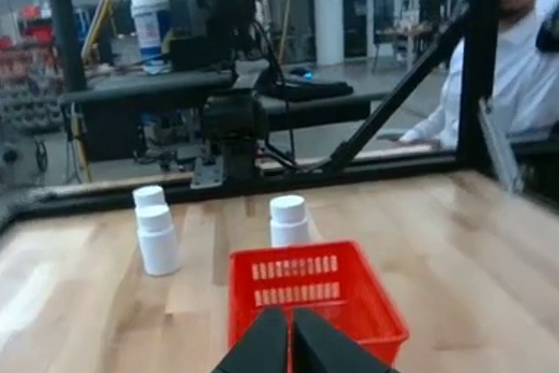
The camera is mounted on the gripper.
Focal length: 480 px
Q1. How do I get the white-capped bottle at pixel x=154, y=218 to the location of the red basket at pixel x=317, y=276? Answer in camera directions: left/right, up/down, forward/back. Give it in millimeters. No need to be exact. Use signs: + is left and up and forward.
A1. -160, -57, -92

Q2. What horizontal direction, left or right, takes the white-capped bottle to the bottle cap at pixel x=288, y=206 in this picture?
A2. right

Q3. Starting from the red basket at pixel x=317, y=276, which way in the image do you go to reach the bottle cap at pixel x=288, y=206: up or down?
A3. up

Q4. fingertips short of the bottle cap at pixel x=288, y=206 after moving the gripper 500 mm forward?
A4. nope

